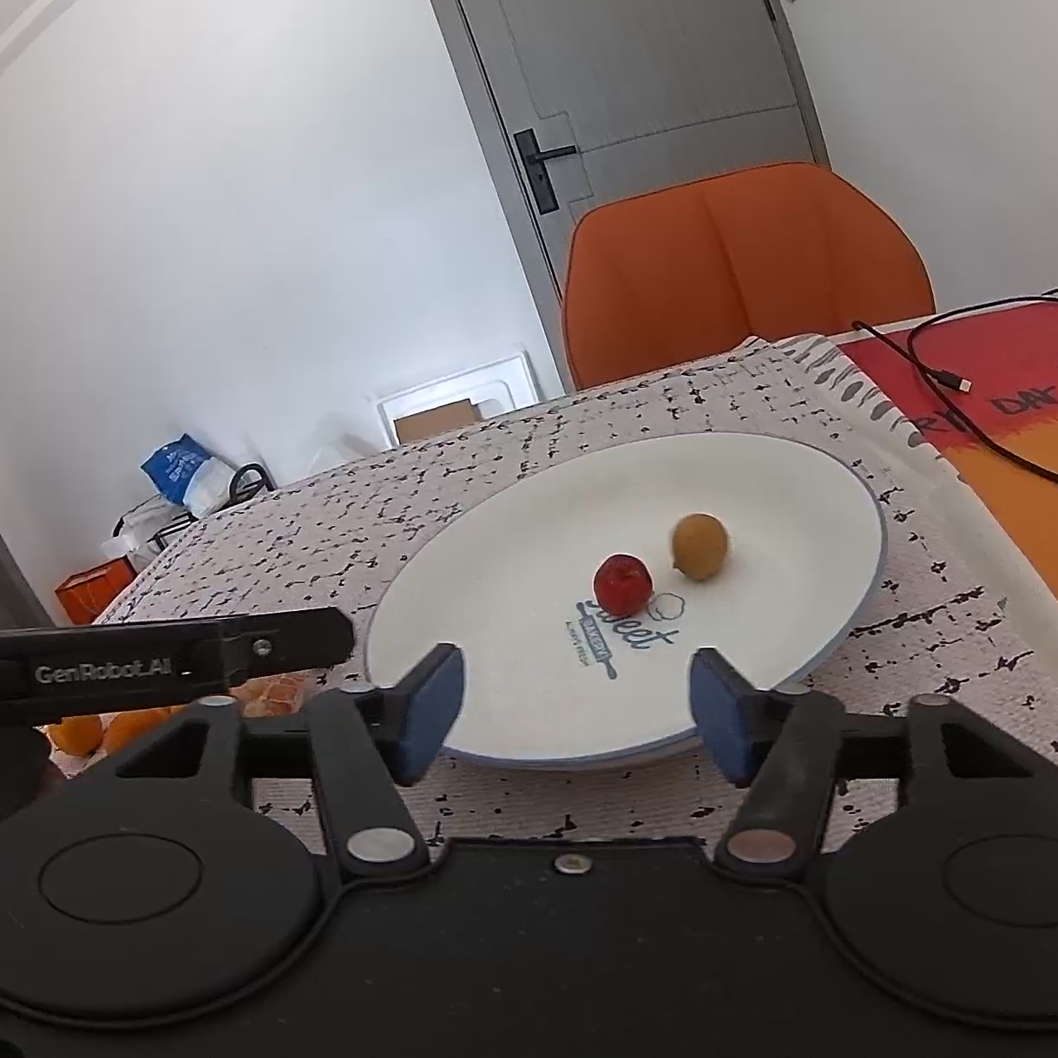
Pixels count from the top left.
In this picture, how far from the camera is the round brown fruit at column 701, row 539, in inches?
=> about 10.3 in
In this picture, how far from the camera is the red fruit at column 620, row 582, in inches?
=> about 10.3 in
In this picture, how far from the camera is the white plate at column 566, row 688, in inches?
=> about 9.4 in
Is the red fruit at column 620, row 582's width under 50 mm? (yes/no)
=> yes
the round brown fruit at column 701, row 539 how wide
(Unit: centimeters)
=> about 2.4 cm
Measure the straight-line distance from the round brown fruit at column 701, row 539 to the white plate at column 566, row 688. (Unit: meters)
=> about 0.081 m
